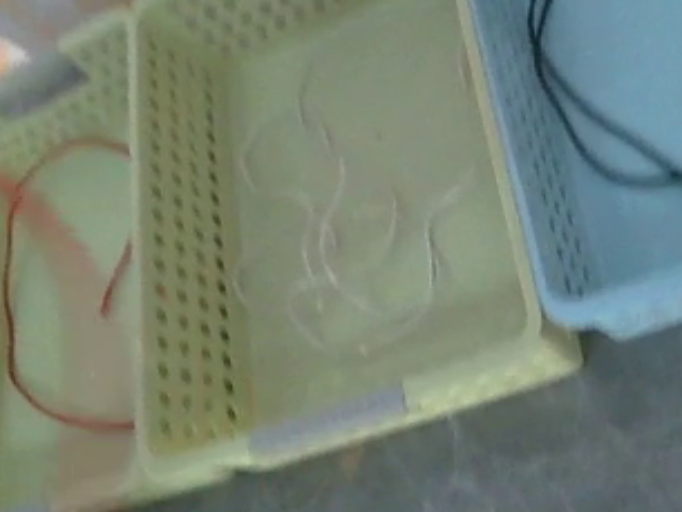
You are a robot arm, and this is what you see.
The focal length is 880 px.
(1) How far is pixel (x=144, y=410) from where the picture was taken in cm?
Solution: 43.7 cm
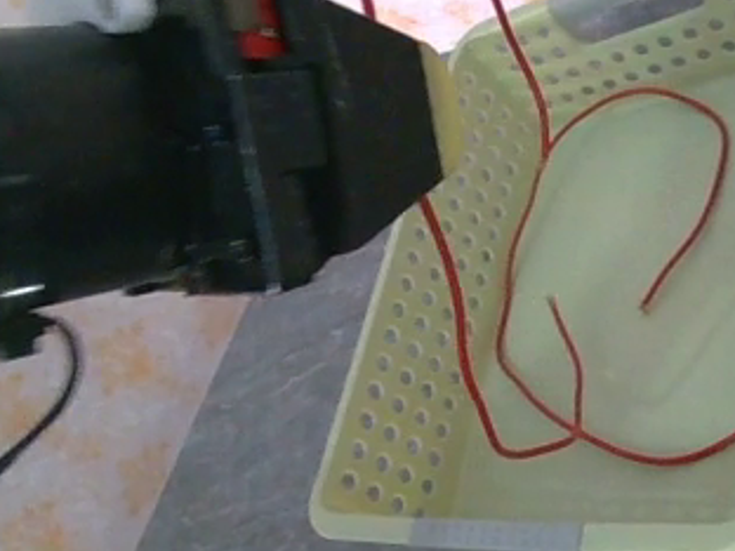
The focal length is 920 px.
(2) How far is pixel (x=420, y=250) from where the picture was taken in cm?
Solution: 47.3 cm
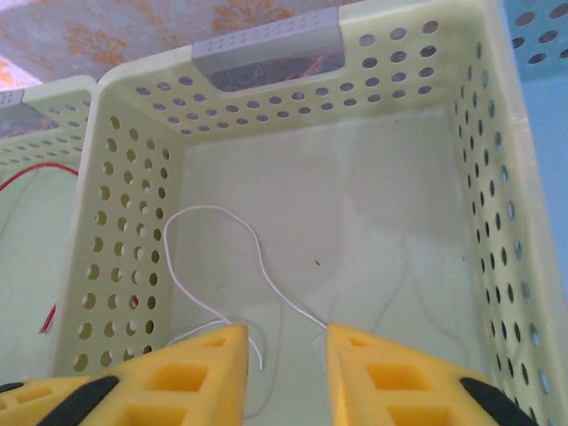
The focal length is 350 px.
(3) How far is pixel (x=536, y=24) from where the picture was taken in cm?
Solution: 17.1 cm
